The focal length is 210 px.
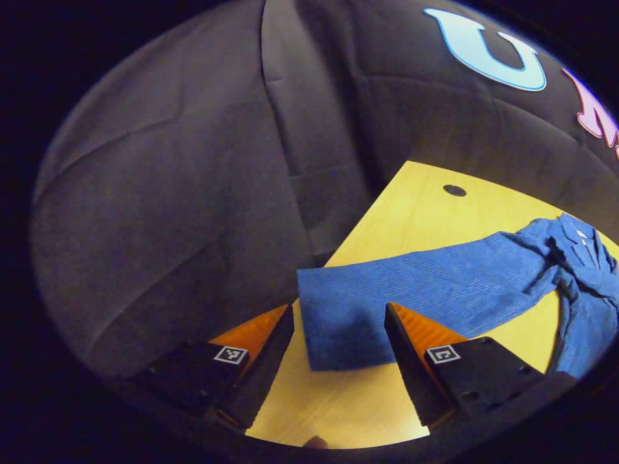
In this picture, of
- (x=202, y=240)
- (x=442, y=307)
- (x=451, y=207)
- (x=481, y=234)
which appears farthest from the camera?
(x=202, y=240)

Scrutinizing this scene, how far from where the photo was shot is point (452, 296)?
165 mm

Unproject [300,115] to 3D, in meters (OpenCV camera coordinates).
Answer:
(-0.034, -0.346, 0.463)

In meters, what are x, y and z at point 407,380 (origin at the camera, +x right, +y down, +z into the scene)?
(0.046, 0.087, 0.070)

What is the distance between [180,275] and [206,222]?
0.611ft

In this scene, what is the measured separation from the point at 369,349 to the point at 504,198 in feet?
1.50

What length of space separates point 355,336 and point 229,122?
1.794 ft

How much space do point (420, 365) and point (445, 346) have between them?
0.60 inches

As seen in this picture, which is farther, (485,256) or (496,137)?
(496,137)

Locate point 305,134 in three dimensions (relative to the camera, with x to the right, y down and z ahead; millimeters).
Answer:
(-20, -299, 502)

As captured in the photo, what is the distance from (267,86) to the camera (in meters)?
0.40

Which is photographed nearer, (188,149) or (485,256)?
(485,256)

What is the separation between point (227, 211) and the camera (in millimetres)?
532

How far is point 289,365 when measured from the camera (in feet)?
0.46

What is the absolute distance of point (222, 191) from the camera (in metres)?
0.50

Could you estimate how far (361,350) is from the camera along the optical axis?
14.2cm

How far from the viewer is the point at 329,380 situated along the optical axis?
0.12m

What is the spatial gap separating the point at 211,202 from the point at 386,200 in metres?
0.42

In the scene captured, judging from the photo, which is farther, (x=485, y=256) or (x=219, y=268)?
(x=219, y=268)

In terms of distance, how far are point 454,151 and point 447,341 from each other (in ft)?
1.63

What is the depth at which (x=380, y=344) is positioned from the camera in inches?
5.63

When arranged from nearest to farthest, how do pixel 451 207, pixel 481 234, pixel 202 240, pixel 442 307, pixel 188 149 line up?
pixel 442 307
pixel 481 234
pixel 451 207
pixel 188 149
pixel 202 240

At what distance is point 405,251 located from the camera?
0.763ft
